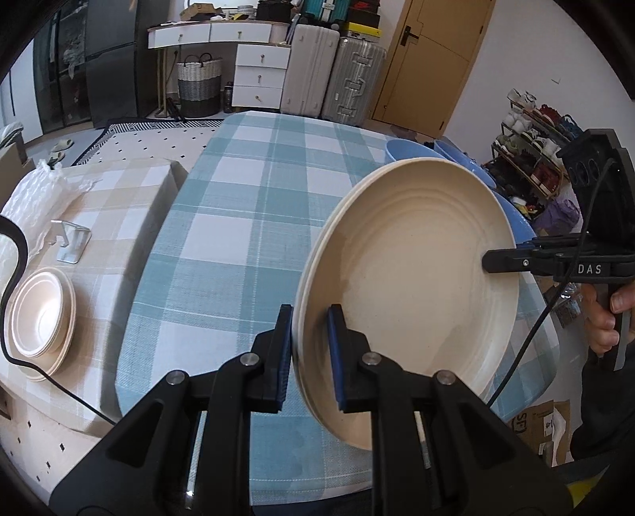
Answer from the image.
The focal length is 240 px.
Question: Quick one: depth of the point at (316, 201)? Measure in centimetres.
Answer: 43.6 cm

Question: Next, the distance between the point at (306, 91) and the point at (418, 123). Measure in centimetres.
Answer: 181.8 cm

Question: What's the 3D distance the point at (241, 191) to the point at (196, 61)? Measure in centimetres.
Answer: 209.0 cm

